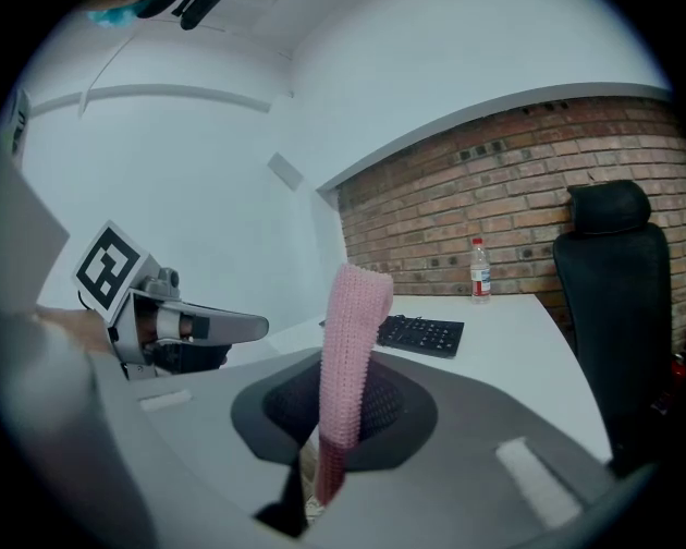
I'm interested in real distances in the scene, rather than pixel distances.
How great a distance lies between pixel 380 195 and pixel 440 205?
0.307 m

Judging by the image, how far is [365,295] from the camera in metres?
0.081

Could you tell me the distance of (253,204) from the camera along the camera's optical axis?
2.616ft

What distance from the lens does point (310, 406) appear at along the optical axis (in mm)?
80

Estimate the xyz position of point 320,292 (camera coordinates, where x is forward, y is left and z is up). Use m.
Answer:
(0.925, 0.126, -0.102)

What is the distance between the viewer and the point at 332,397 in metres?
0.079

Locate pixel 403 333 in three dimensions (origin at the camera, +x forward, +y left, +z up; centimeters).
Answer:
(39.1, -15.2, -15.0)

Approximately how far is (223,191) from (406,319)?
3.345 feet

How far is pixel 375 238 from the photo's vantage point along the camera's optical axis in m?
0.858

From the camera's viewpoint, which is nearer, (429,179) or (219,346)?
(219,346)

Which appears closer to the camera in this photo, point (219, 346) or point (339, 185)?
point (219, 346)

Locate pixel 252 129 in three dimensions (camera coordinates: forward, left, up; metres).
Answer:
(0.775, 0.592, 0.947)

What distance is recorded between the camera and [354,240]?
3.155 feet

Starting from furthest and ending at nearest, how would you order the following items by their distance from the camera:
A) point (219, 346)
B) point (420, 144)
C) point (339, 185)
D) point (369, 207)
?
point (339, 185)
point (369, 207)
point (420, 144)
point (219, 346)

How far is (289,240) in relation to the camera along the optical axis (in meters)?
0.927

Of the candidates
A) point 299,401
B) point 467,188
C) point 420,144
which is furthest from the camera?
point 420,144

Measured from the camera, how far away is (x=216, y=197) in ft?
2.209

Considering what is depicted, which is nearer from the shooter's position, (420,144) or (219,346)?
(219,346)

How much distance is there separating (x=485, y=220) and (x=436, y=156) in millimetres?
337

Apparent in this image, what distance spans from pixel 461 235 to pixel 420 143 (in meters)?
0.451

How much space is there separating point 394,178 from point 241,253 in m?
0.852

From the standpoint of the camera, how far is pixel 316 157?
32.85 inches

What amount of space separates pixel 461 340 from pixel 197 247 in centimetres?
104.5
